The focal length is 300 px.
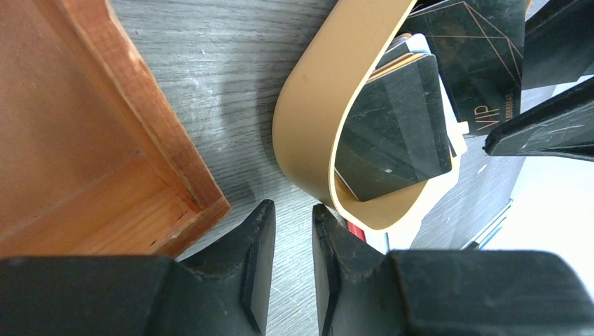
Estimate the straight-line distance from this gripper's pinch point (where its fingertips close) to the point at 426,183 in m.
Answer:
0.081

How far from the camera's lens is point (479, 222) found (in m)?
0.522

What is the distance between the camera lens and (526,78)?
5.79 inches

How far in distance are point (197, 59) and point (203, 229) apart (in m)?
0.064

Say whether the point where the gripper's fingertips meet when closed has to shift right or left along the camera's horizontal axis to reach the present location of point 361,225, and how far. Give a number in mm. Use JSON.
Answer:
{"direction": "right", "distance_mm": 33}

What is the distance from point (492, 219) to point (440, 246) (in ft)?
0.902

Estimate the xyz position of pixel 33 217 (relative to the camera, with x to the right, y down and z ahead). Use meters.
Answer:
(-0.078, 0.014, 0.088)

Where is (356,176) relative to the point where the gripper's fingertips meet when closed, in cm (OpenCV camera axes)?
(3.4, -1.5, 1.1)

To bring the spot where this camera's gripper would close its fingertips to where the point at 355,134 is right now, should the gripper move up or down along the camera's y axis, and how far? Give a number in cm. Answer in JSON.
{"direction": "up", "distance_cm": 3.4}

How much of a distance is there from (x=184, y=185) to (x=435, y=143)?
0.400 feet

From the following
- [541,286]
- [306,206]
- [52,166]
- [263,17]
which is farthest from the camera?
[306,206]

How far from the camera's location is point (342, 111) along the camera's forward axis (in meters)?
0.102

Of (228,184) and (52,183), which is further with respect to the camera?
(228,184)

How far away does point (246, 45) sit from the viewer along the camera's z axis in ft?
0.385

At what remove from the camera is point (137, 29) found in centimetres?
9.1

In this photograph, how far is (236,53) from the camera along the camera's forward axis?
0.115m

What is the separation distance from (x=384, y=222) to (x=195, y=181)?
0.384ft

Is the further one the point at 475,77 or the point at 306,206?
the point at 306,206

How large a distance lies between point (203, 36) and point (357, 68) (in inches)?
2.16

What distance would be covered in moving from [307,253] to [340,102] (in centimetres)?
12.3

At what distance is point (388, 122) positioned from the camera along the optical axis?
13.6 centimetres

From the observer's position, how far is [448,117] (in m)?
0.145

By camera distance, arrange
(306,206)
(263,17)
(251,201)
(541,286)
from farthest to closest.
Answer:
(306,206) > (251,201) > (263,17) > (541,286)

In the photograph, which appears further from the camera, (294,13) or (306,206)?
(306,206)

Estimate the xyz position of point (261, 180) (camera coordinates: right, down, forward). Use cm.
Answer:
(-1.7, 0.5, 14.8)

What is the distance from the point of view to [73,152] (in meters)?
0.089

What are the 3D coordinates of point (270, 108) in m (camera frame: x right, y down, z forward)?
(-0.012, -0.027, 0.136)
